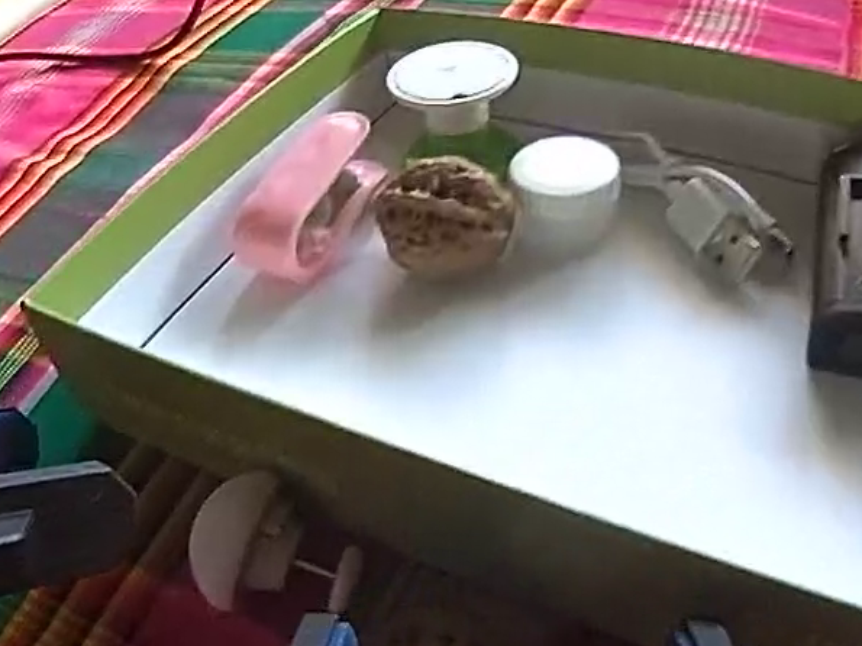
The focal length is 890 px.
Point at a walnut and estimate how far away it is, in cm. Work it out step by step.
Position in the image: (448, 217)
Edges: (384, 241), (509, 190)
Span in the image = √((509 − 384)² + (241 − 190)²) = 135 px
Real span ≈ 3.1 cm
Depth = focal length × real span / span in the image = 890 × 3.1 / 135 = 20.4 cm
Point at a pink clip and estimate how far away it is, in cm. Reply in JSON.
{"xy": [294, 225], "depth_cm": 20.0}
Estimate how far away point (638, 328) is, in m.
0.197
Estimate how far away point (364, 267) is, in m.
0.218
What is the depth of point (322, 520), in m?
0.161
